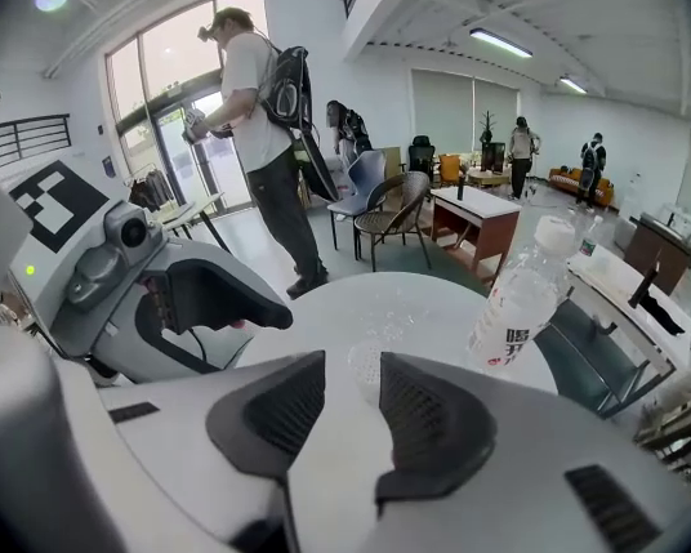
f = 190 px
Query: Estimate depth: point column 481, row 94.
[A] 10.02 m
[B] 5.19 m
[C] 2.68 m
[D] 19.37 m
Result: [C] 2.68 m
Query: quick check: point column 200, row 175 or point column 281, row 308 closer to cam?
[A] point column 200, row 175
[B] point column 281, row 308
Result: [B] point column 281, row 308
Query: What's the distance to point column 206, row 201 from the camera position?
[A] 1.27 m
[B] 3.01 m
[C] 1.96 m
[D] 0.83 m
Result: [A] 1.27 m
